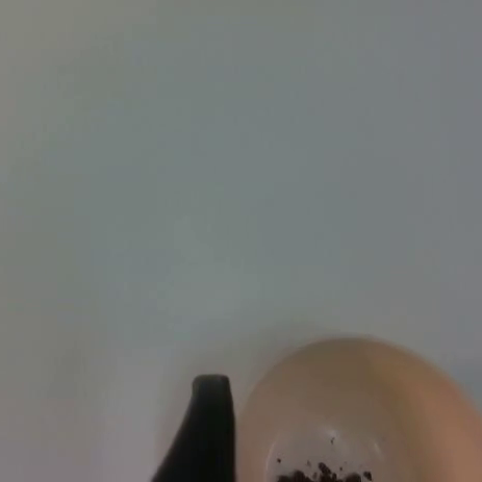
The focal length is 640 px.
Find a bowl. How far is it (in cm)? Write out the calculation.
Position in the image: (382, 399)
Opposite edges: (244, 410), (477, 410)
Size in pixels = 477 − 244 = 233 px
Physical size ≈ 12.0 cm
Distance from the camera = focal length × physical size ÷ size in pixels = 640 × 12.0 ÷ 233 = 33.0 cm
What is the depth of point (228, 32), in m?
0.507
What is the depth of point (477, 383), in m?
0.416
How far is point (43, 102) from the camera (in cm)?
44.4
